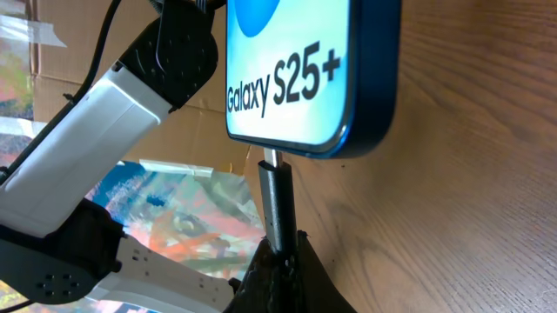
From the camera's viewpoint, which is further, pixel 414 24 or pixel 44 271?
pixel 414 24

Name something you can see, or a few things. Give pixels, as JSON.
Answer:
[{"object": "phone", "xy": [296, 69]}]

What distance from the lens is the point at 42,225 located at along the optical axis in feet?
0.823

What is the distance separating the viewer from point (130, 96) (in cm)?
21.3

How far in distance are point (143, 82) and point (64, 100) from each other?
2.583 feet

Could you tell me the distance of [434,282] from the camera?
0.975 feet

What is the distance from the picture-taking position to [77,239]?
0.284 m

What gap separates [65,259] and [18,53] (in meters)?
0.770

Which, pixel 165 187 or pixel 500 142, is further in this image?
pixel 165 187

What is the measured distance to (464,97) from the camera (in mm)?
295

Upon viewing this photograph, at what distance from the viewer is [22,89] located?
0.772 m

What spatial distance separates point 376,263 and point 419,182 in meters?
0.124

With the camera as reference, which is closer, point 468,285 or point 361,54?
point 361,54

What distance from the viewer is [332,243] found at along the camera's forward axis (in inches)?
18.38

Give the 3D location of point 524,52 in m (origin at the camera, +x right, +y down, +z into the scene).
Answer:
(0.222, -0.092, 0.250)

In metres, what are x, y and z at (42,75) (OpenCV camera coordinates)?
(-0.642, -0.220, 0.768)

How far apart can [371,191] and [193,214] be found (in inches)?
30.99

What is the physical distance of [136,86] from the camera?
211mm
